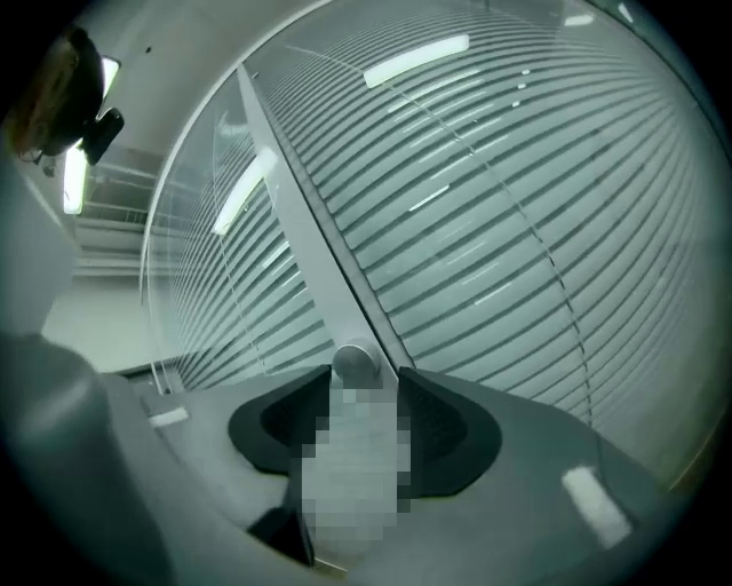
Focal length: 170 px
Report the depth value at the small round knob at <356, 361>. Roughly is fine. Tell me briefly. I'd say 108 millimeters.
Measure how far pixel <495, 334> and the small round knob at <356, 361> are from each other. Roughly is fine. Tell me briefly. The distance is about 106 millimeters.
Which of these is closer to the viewer: pixel <301, 388> or pixel <219, 359>? Tell me briefly. Closer: pixel <301, 388>
From where the camera sits, does pixel <237, 341> lie nearer than pixel <515, 387>? Yes or no? No.
How far away from the viewer does pixel <495, 334> sit? Roughly is fine. Tell me briefly. Its depth is about 111 millimeters.
Of the two, pixel <456, 243> and pixel <288, 361>, which one is farther back? Tell me briefly. The more distant is pixel <288, 361>.
What is the Euclidean distance between pixel <219, 359> and pixel <515, 387>? Roughly is fine. Tell me briefly. That's roughly 433 millimeters.
